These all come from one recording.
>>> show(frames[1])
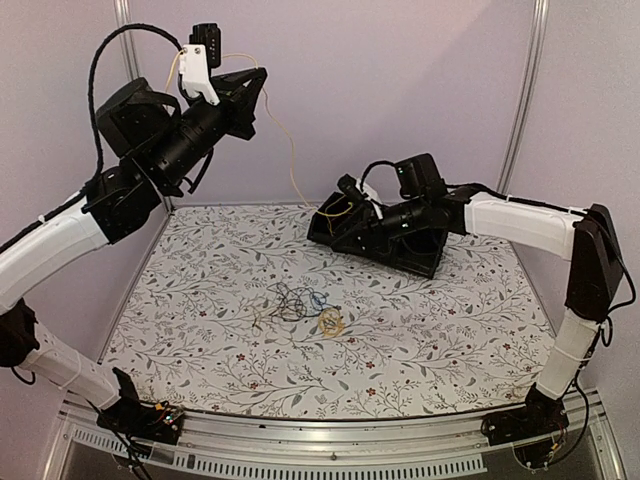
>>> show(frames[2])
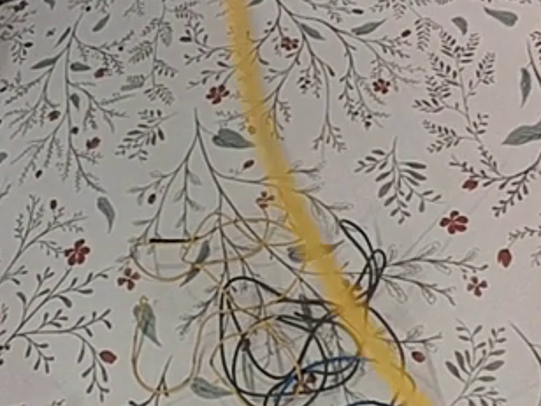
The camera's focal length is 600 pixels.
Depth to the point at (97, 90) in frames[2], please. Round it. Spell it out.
Forty-nine centimetres.
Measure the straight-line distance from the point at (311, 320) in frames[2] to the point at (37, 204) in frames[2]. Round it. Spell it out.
Twenty-two centimetres.
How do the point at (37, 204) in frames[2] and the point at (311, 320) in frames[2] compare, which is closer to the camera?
The point at (311, 320) in frames[2].
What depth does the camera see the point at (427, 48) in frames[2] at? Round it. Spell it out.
Forty-five centimetres.
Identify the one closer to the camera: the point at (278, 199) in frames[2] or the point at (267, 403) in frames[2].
The point at (267, 403) in frames[2].
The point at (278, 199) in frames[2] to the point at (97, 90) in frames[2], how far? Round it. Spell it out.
Twenty centimetres.
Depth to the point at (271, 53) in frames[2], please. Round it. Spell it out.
Forty-eight centimetres.
